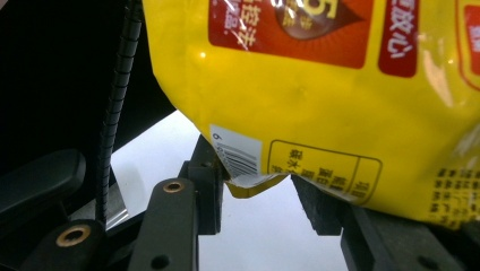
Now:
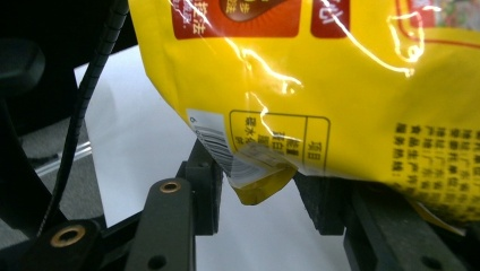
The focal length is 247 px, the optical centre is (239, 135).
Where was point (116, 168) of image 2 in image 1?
hidden
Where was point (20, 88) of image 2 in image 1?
[73, 190]
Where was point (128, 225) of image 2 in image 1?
on the gripper
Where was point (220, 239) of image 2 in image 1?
out of view
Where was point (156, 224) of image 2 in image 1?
on the gripper
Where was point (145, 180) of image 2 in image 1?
hidden
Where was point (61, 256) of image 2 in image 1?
on the gripper
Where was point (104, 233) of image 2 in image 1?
on the gripper
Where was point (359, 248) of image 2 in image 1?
on the gripper
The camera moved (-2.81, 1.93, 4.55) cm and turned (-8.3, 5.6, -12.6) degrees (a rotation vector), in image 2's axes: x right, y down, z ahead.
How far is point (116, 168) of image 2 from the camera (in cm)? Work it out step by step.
Match in image 1: hidden, so can't triangulate
Depth by eye ≈ 23.6 cm
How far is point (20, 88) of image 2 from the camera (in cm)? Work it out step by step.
Match in image 1: (73, 190)
Lens distortion: small
With the camera's turn undone = (73, 190) rotated by (8.3, -5.6, 12.6) degrees = (33, 114)
Shift in y = 114 - 88 = 26 px
Pixels from centre = 114 - 135 = -21 px
Depth = (focal length × move down - pixels from centre × move ahead) / shift = (247 × 1.93 - (-21) × 4.55) / 26 = (476.71 - (-95.55)) / 26 = 572.26 / 26 = 22.0 cm
